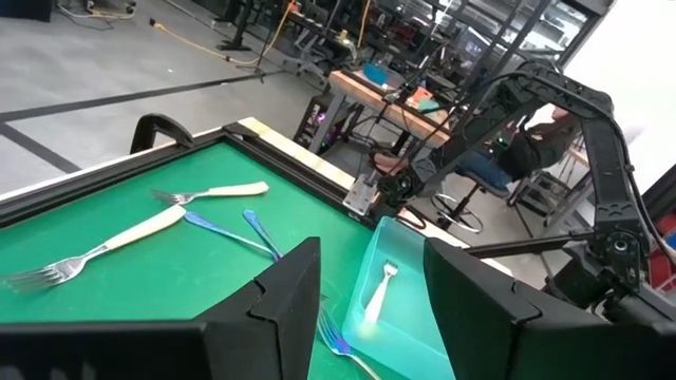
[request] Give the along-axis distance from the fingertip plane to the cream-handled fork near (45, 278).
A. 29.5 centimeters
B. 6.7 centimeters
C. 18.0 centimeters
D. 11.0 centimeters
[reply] C. 18.0 centimeters
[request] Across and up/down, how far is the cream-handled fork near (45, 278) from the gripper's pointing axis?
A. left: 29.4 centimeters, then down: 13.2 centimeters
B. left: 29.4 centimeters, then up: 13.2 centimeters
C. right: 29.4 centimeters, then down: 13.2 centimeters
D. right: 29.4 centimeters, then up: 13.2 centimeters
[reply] A. left: 29.4 centimeters, then down: 13.2 centimeters
